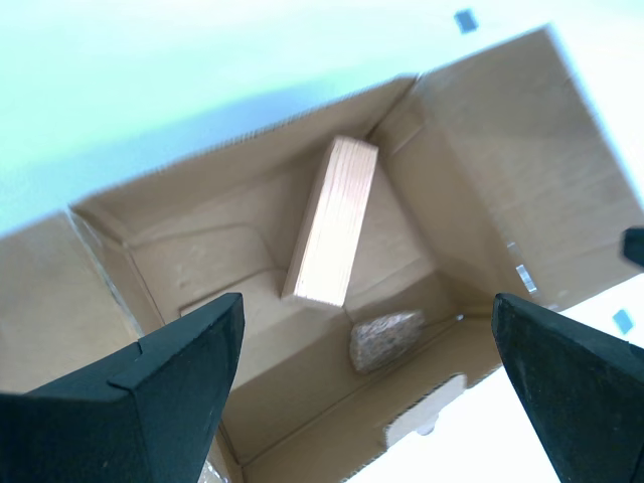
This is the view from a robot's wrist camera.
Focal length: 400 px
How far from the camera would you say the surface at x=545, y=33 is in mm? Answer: around 221 millimeters
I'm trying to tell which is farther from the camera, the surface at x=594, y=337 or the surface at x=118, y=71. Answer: the surface at x=118, y=71
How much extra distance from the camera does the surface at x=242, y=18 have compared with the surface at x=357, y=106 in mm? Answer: around 88 millimeters
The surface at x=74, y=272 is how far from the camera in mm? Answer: around 187 millimeters
